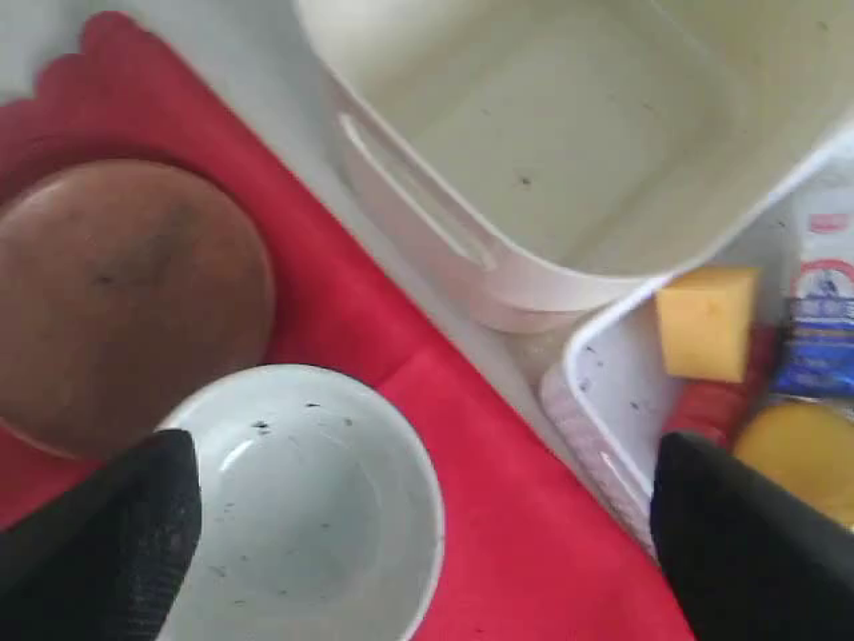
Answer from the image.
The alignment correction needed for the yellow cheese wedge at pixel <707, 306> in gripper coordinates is 128mm to the right and 36mm down.
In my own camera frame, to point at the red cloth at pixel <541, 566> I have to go down.
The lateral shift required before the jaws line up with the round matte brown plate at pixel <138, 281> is 142mm to the left.
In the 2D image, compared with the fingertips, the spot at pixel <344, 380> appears higher.
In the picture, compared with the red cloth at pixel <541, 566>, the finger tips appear higher.
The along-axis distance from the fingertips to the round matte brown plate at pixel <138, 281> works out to 212mm.
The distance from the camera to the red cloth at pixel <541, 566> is 310mm.
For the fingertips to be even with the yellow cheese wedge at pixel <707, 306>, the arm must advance 175mm.
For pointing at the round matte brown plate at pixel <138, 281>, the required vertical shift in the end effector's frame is down.
